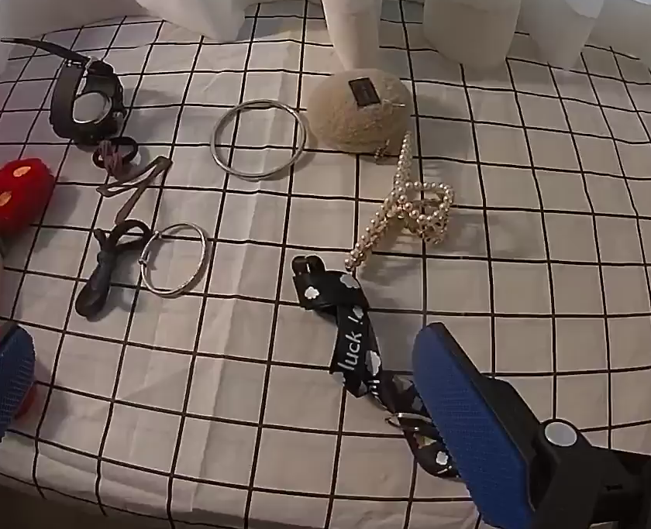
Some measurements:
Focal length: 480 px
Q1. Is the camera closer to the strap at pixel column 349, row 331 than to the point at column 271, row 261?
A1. yep

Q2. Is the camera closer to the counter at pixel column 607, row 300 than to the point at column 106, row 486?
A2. nope

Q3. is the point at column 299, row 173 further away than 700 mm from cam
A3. nope

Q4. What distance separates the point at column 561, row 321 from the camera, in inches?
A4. 11.7 in

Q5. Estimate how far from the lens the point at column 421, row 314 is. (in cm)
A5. 29.8 cm

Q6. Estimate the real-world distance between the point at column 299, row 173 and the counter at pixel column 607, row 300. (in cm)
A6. 24.7 cm

